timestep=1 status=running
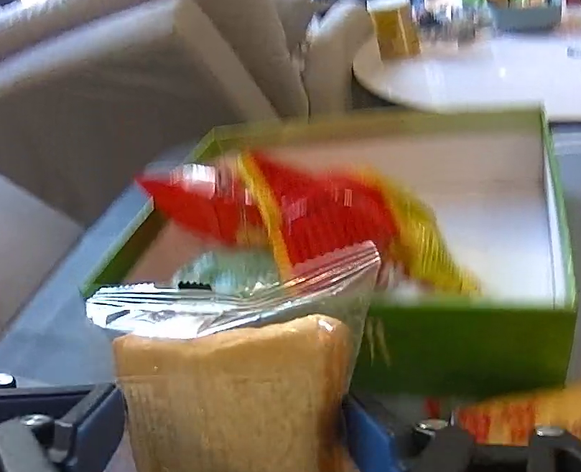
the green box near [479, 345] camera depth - 229 mm.
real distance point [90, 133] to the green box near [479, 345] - 679 mm.
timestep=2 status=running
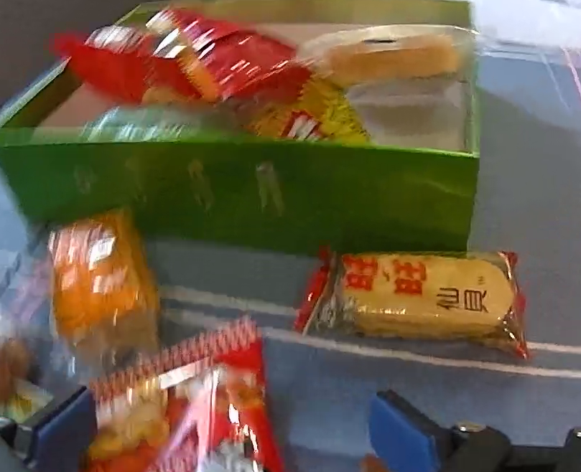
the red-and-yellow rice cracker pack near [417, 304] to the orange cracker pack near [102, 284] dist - 136 mm.
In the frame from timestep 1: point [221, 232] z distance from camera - 362 mm.
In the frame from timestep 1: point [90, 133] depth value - 750 mm.
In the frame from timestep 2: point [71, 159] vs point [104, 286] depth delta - 42 mm.
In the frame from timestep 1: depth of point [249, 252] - 336 mm.
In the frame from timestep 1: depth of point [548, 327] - 209 mm.
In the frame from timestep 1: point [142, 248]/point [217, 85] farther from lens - Point [217, 85].
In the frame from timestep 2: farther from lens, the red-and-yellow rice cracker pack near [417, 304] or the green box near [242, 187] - The green box.
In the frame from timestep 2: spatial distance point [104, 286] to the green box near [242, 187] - 78 mm.
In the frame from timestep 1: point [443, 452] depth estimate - 82 mm.
